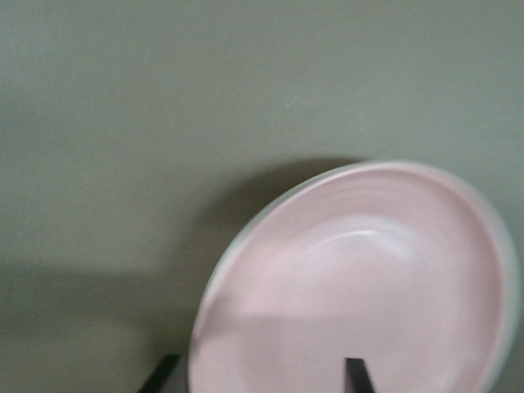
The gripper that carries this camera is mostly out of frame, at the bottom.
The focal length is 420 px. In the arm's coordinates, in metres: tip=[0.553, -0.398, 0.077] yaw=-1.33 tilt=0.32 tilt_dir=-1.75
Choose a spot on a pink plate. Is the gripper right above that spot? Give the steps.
Pink plate: pixel (381, 263)
Spot straight below the gripper: (240, 337)
Gap right in the picture: about 0.079 m
Gap up in the picture: about 0.030 m
Picture right, in the arm's axes = (cos(yaw), sin(yaw)) = (cos(-1.33), sin(-1.33)) = (0.238, -0.971)
Picture up, in the arm's axes = (-sin(yaw), cos(yaw)) = (0.971, 0.238)
Move = gap right * picture right + gap up * picture up = 0.079 * (0.238, -0.971) + 0.030 * (0.971, 0.238) = (0.048, -0.070) m
Goal = tip + move = (0.553, -0.398) + (0.048, -0.070) = (0.601, -0.468) m
Distance to move = sqrt(0.048^2 + (-0.070)^2) = 0.085 m
Lined up (within 0.02 m)? 0.085 >= 0.02, so no
